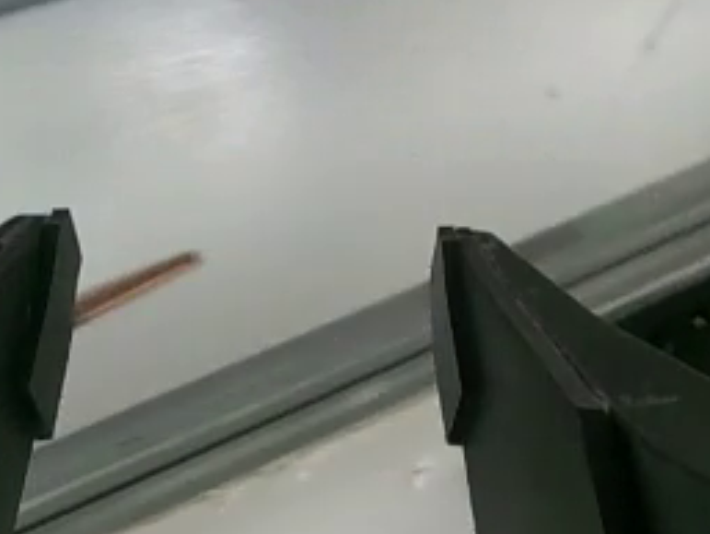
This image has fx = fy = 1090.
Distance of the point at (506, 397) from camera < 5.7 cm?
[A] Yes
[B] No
[B] No

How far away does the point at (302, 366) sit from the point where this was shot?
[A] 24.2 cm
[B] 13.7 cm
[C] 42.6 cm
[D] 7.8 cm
[C] 42.6 cm

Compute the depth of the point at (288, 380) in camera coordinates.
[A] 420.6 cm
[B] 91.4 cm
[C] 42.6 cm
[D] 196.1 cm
[C] 42.6 cm

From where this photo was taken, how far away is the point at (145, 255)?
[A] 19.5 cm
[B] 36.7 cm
[B] 36.7 cm

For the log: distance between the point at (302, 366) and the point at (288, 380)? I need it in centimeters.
0.7 cm

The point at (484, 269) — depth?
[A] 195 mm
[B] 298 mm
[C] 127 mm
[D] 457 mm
[C] 127 mm

